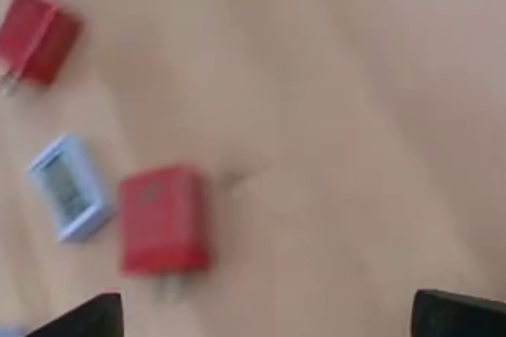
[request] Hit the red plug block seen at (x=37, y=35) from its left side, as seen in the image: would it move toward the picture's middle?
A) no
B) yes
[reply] B
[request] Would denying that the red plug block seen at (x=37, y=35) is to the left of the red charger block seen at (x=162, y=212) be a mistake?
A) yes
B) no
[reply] A
